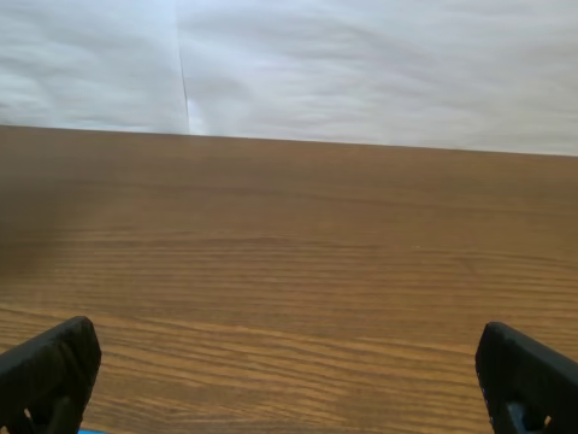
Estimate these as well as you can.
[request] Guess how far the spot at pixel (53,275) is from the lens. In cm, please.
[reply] 36.8 cm
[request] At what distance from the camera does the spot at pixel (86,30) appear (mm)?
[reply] 579 mm
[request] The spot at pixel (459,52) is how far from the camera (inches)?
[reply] 21.4 in
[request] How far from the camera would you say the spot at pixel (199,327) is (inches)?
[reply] 12.6 in
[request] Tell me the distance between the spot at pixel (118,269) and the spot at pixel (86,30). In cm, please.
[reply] 40.7 cm
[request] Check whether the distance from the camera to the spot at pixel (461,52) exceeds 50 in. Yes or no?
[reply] No
